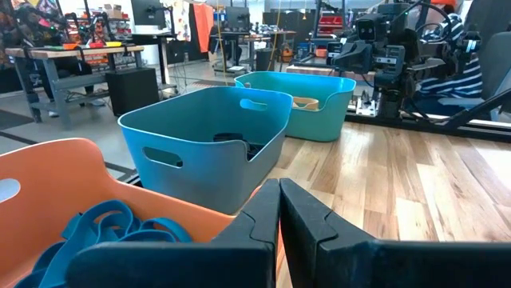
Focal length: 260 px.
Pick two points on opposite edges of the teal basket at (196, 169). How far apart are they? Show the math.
Actual span ~ 25.3 cm
Opposite edges: (118, 121), (277, 159)
Apparent span = sqrt((277 - 118)**2 + (159 - 121)**2) = 163 px
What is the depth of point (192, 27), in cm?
515.9
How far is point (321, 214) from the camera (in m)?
0.072
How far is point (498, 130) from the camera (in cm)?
61.5
